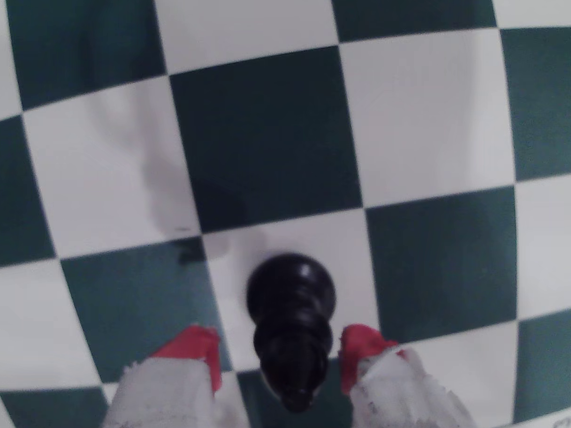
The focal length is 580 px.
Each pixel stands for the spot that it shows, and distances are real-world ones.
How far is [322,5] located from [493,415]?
119mm

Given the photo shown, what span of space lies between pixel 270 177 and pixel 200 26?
37 millimetres

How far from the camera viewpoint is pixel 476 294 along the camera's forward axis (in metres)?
0.14

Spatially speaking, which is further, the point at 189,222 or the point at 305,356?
the point at 189,222

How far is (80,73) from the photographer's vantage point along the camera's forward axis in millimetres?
120

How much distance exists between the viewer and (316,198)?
128 millimetres

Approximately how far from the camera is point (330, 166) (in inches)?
4.97

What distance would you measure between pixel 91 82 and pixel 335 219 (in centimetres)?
6.3

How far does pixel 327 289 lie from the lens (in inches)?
5.11

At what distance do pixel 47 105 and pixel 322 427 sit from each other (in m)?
0.11

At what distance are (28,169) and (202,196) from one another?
4.4cm

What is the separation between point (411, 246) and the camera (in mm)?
132

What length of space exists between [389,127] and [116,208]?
0.06 metres

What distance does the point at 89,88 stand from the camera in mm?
121

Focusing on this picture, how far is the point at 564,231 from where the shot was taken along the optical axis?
0.430 feet

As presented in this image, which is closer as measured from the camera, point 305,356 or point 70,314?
point 305,356

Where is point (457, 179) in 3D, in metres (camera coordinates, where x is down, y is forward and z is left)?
(-0.008, 0.127, -0.039)

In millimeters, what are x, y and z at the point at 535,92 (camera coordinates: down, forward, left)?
(-29, 121, -58)

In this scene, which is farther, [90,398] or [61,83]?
[90,398]

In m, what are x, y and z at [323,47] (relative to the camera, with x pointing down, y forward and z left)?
(-0.036, 0.119, -0.008)

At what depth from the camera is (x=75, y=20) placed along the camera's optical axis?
0.381 ft
